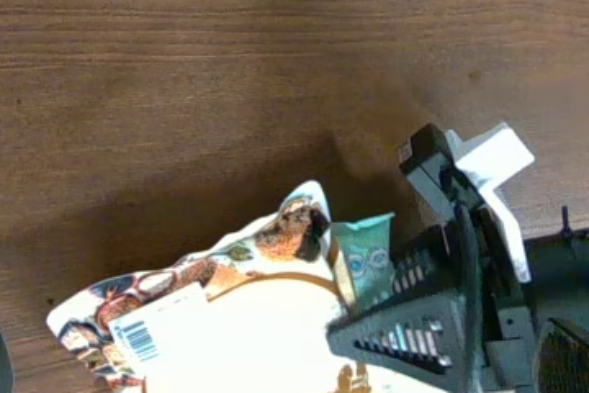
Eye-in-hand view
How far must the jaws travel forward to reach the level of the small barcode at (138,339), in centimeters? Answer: 13.4 cm.
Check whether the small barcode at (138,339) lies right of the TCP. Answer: No.
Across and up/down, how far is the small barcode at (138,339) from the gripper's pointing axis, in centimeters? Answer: Left: 6.9 cm and down: 12.7 cm.
